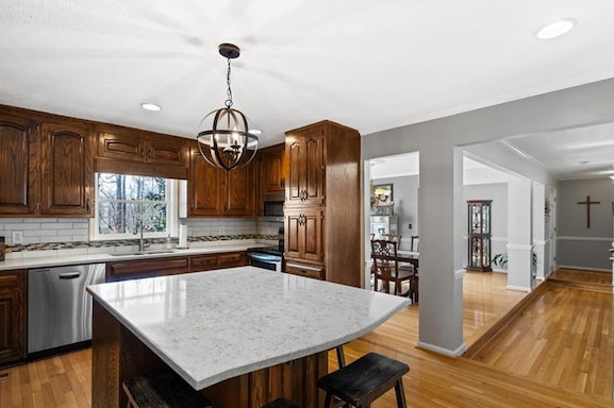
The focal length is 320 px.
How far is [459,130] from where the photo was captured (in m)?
3.08

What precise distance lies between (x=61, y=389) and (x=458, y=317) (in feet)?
11.6

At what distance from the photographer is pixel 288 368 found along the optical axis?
1.57 meters

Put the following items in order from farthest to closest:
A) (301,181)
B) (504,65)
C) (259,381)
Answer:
(301,181) → (504,65) → (259,381)

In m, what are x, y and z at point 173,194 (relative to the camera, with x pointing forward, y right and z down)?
(4.47, -1.87, -0.12)

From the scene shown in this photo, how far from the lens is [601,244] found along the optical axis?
7.84 m

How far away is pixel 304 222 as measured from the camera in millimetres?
3716

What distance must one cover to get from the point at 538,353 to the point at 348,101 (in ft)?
10.8

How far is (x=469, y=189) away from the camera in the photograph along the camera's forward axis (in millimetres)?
8364

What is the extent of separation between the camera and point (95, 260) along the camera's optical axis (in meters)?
3.28

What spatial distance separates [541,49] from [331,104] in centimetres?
161

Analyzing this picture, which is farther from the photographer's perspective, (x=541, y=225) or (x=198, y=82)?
(x=541, y=225)

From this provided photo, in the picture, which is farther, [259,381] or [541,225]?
[541,225]

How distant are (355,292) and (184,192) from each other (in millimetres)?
3281

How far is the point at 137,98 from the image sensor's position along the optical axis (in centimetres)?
291

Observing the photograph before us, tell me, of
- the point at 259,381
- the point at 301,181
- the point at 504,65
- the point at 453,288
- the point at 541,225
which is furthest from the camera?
the point at 541,225

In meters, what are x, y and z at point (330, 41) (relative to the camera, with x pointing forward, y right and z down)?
(1.97, 0.14, -0.99)

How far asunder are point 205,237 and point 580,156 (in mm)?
6357

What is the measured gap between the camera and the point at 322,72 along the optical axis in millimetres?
2386

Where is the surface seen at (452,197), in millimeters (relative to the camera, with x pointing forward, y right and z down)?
(3084, 1418, -63)

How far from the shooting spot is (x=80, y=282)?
318cm

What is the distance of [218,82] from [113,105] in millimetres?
1284

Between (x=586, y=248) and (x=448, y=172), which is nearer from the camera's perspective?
(x=448, y=172)
